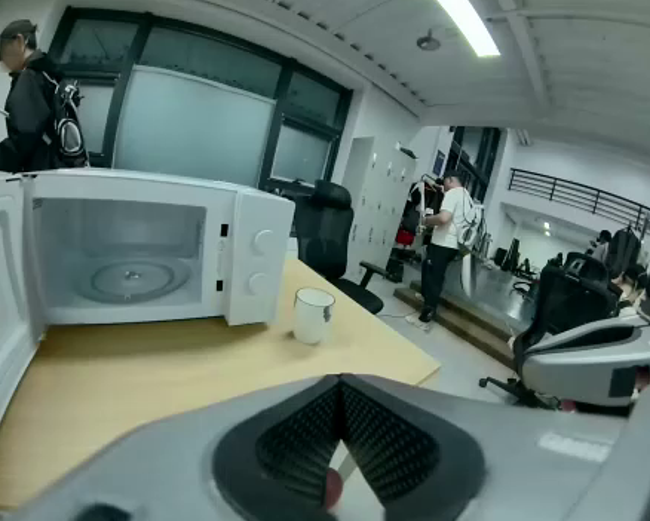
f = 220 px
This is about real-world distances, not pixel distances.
[request] Now find how far the spot at [350, 183] is from the spot at [440, 104].
[reply] 5.9 ft
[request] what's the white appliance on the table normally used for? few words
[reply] Heating up food
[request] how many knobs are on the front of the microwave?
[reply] There are two knobs on the front of the microwave.
[request] What's the range from the camera to the spot at [440, 104]?
[reply] 8.2 ft
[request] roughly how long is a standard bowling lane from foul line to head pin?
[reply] It's 60 feet, or about 18.3 metres, from the foul line to the head pin.
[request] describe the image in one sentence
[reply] A gripper is in front of a wooden table holding an appliance with its door open and a light-coloured cup, in a large indoor workspace with people and office chairs in the background.
